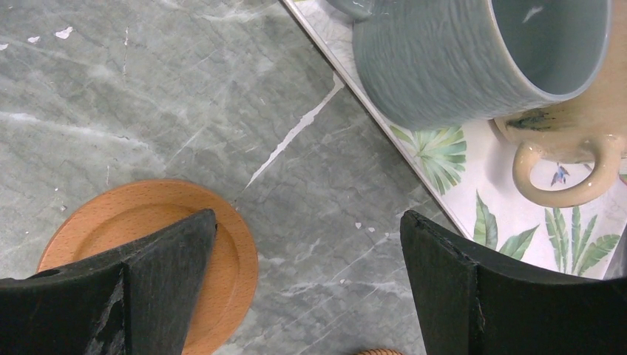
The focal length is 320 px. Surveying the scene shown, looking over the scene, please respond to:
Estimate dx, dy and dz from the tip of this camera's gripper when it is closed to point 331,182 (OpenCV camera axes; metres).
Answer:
(0.013, -0.015, 0.043)

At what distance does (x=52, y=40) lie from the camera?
131 millimetres

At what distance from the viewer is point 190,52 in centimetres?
15.5

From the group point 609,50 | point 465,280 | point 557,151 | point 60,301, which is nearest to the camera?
point 60,301

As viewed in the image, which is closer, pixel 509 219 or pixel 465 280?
pixel 465 280

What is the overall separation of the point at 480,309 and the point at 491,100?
103 millimetres

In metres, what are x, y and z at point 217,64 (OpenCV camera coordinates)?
(-0.051, -0.056, 0.161)

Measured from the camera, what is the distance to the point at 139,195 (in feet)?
0.455

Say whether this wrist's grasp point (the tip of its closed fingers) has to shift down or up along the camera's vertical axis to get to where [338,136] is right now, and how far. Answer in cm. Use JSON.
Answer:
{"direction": "up", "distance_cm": 4.3}

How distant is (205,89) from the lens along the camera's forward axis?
0.159 metres

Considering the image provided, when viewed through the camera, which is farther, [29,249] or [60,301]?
[29,249]

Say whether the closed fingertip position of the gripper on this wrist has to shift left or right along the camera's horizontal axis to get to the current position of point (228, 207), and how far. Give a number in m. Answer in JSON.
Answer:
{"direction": "left", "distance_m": 0.039}

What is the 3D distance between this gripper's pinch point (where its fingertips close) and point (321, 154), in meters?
0.051

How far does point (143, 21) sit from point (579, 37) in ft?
0.689

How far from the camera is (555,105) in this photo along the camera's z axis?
185 millimetres

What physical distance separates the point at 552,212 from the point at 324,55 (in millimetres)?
258

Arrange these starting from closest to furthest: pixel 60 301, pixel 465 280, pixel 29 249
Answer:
pixel 60 301, pixel 465 280, pixel 29 249

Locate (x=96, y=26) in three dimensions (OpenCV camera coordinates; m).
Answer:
(-0.097, -0.065, 0.138)

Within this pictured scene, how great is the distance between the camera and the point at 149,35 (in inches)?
5.79

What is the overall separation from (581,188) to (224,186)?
0.194 m

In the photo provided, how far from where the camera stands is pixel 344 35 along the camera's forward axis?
189mm

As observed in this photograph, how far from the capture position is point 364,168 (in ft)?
0.666

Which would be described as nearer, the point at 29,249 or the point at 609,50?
the point at 29,249

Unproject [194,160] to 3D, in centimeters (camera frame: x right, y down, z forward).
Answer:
(-6.1, -0.8, 15.7)

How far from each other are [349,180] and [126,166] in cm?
11.9

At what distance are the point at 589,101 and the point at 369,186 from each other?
0.129 metres

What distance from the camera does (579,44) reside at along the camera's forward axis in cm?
15.7
